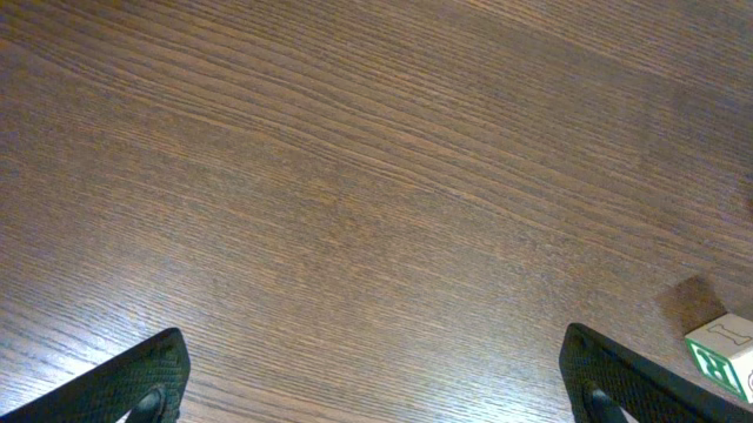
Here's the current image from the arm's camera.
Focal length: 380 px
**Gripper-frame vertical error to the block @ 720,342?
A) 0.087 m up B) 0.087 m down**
B

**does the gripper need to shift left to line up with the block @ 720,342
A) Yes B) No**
B

